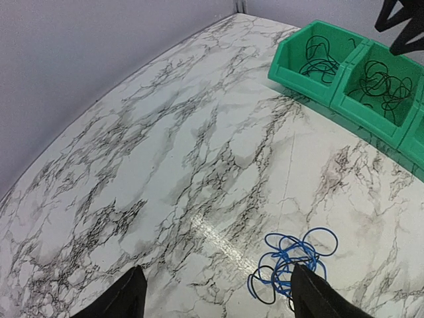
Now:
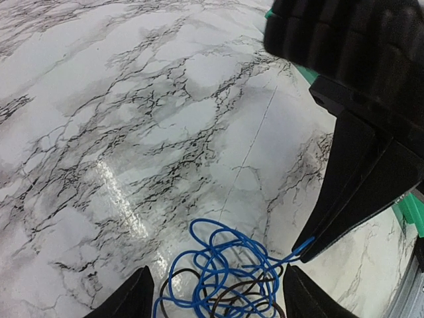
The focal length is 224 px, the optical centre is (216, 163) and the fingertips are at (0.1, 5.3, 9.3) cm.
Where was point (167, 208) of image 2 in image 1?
[245, 238]
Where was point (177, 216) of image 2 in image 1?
[252, 241]
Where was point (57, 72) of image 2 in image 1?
[154, 180]
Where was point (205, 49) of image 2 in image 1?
[238, 127]
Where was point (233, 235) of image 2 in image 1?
[288, 241]
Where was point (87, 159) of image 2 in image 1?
[194, 225]
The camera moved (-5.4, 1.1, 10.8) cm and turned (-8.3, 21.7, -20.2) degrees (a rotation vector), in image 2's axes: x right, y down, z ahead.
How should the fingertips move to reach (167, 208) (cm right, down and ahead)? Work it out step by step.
Match in image 1: (245, 238)
Lens distortion: too large to triangulate
Depth by eye ~ 14.7 cm
Right of the camera = (x - centre x) * depth / focal length = (167 - 216) * 14.7 / 224 = -3.2 cm
Down from the camera = (y - centre y) * depth / focal length = (208 - 163) * 14.7 / 224 = 3.0 cm
From the fingertips = (right, down, depth) - fingertips = (-3.2, 3.0, 14.7) - (0.1, 5.3, 9.3) = (-3.3, -2.3, 5.4) cm
Between the fingers? no
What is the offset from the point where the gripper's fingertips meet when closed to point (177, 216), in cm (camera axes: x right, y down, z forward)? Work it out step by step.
Match in image 1: (252, 241)
Lens distortion: too large to triangulate
Depth by eye ~ 14.7 cm
Right of the camera = (x - centre x) * depth / focal length = (177 - 216) * 14.7 / 224 = -2.6 cm
Down from the camera = (y - centre y) * depth / focal length = (216 - 163) * 14.7 / 224 = 3.5 cm
From the fingertips = (right, down, depth) - fingertips = (-2.6, 3.5, 14.7) - (0.1, 5.3, 9.3) = (-2.7, -1.8, 5.4) cm
Between the fingers? no
